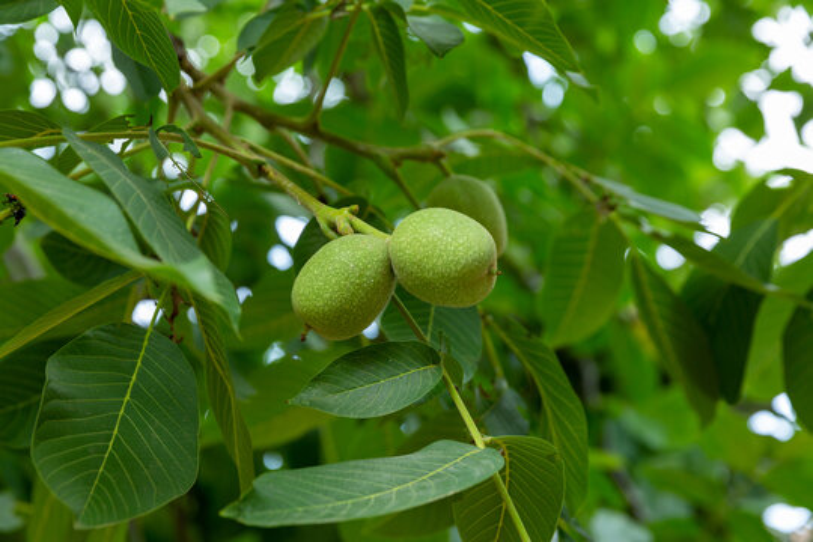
> How far from the camera would you say the green walnut at (444, 258) is, in centimeters?
approximately 49.8 cm
> How far from the camera would you say the spot at (65, 396) is, in centimeters?
approximately 48.0 cm
> How far from the camera would you say the spot at (33, 383) is, in centimeters?
approximately 57.0 cm
> How far from the camera would you say the spot at (59, 398) is, in centimeters?
approximately 47.9 cm
> How far from the camera would you say the spot at (86, 267) is, in centimeters?
approximately 65.3 cm
> Work out how far the green walnut at (444, 258) is from the spot at (33, 383). Measure in centimeters.
approximately 21.8 cm
> What is the Euclidean distance between the spot at (65, 396) and the spot at (86, 267), in centimeters?
approximately 18.6 cm
